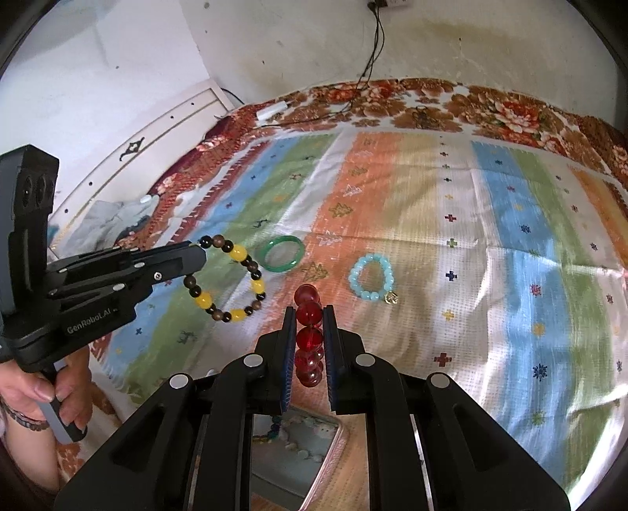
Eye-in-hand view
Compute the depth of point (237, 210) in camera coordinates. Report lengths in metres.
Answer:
0.507
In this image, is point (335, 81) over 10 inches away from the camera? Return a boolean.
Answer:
true
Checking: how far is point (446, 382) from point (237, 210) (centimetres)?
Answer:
51.3
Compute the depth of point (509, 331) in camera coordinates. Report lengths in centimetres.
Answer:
20.8
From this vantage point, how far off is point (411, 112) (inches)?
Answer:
25.2
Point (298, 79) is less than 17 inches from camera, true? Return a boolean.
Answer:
false
